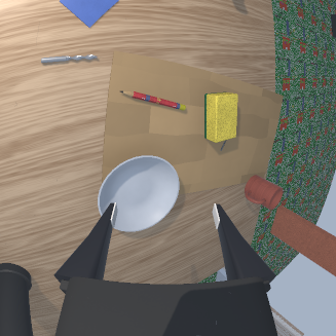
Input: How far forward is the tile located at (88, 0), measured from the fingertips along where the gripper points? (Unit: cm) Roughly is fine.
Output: 22 cm
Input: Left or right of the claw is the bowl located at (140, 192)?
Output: Left
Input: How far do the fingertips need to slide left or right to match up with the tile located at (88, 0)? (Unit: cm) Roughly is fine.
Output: Left: 11 cm
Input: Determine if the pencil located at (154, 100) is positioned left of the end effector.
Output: Yes
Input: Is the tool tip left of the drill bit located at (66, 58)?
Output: No
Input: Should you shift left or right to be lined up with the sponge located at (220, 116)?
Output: Right
